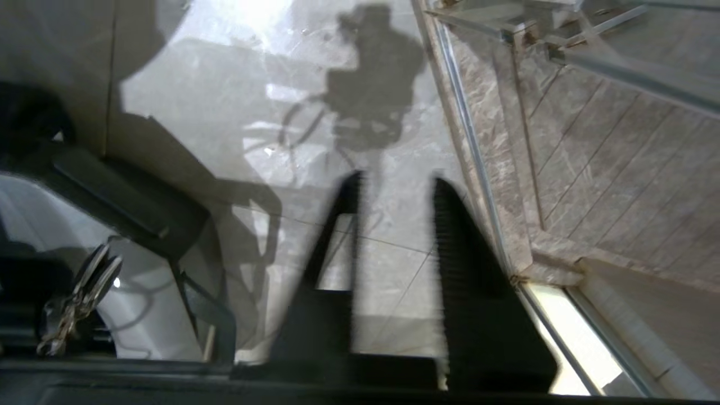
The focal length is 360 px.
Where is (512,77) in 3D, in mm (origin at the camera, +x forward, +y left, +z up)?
(549, -230, 190)

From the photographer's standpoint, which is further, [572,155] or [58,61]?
[572,155]

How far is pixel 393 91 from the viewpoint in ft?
1.858

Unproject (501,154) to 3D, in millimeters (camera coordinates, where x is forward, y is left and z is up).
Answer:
(609, -236, 80)

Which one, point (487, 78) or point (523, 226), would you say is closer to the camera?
point (487, 78)

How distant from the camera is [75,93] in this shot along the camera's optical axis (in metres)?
0.500

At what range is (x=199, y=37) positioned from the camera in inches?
19.08

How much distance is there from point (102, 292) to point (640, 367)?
2.876 ft

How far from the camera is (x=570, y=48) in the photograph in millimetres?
232

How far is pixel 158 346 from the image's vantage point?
44.0cm

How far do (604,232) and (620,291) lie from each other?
132 mm

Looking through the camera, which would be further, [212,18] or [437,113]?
[437,113]

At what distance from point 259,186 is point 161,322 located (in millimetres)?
263

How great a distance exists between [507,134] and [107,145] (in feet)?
2.068

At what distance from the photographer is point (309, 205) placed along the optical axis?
650mm

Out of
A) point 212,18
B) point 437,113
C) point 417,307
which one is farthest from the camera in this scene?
point 417,307

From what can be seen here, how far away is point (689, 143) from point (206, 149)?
867 millimetres

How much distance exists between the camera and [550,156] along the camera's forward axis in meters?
0.649

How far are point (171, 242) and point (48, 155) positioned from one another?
14.2 cm

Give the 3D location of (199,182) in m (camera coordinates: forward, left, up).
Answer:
(0.595, 0.268, 0.033)

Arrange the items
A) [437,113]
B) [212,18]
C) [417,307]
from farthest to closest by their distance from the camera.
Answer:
[417,307] > [437,113] > [212,18]

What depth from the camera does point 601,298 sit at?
0.763m

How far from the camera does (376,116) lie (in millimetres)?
583
